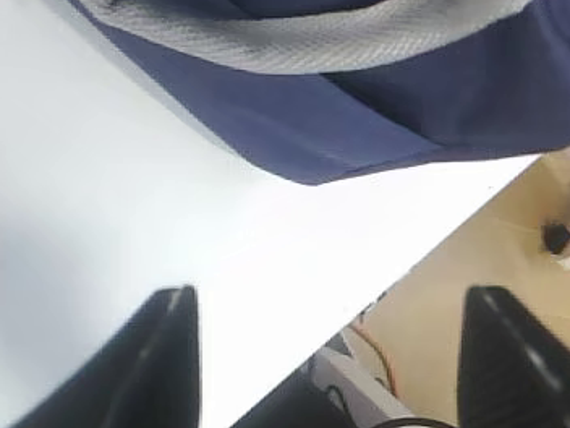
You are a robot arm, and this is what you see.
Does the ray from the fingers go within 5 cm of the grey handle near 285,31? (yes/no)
yes
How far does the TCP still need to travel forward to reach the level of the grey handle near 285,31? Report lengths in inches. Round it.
3 in
